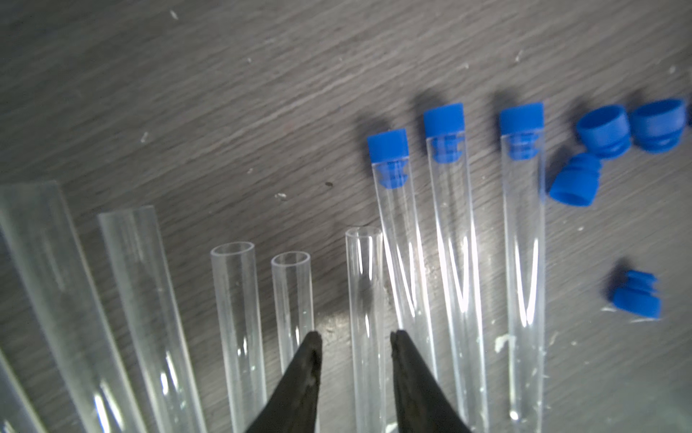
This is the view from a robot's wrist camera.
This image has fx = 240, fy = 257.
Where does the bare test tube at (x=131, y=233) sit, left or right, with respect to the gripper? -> Left
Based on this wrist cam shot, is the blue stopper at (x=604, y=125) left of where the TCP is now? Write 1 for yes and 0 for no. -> 0
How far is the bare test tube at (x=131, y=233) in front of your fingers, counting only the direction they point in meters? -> About 0.017 m
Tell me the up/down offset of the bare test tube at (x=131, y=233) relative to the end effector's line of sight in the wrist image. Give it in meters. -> 0.039 m up
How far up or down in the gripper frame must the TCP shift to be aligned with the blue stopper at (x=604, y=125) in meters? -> 0.072 m up
